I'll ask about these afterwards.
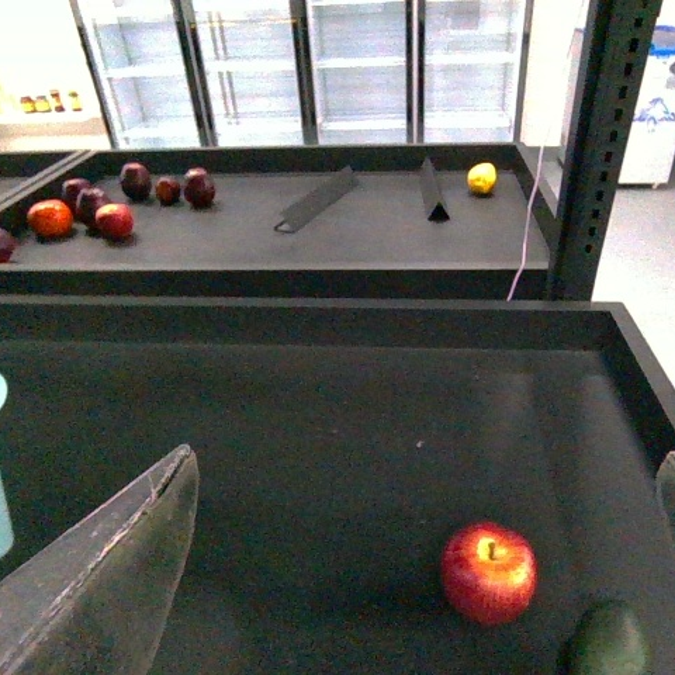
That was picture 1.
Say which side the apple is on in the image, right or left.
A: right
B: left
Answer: A
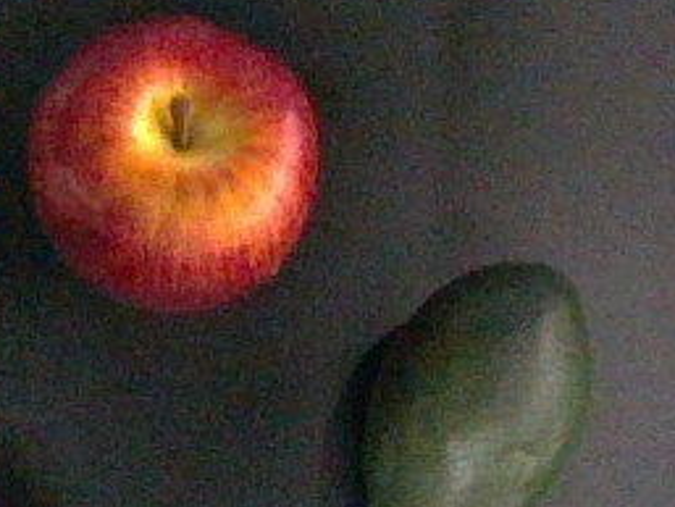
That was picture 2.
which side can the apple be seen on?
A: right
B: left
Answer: B
